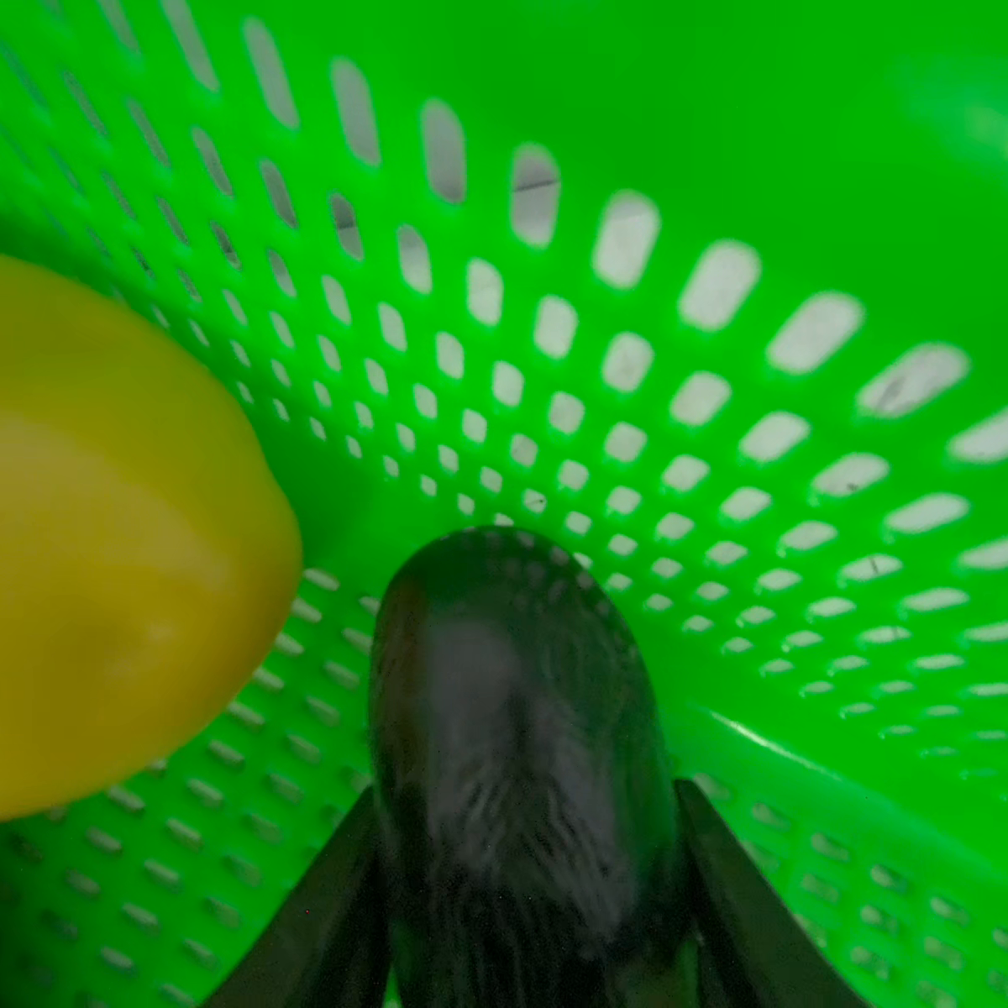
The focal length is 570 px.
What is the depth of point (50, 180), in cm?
7.1
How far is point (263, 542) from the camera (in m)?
0.079
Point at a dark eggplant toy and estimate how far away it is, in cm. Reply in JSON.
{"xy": [531, 858], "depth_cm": 6.4}
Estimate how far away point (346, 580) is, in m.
0.112
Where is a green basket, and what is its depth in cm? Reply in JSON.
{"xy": [850, 309], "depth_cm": 4.6}
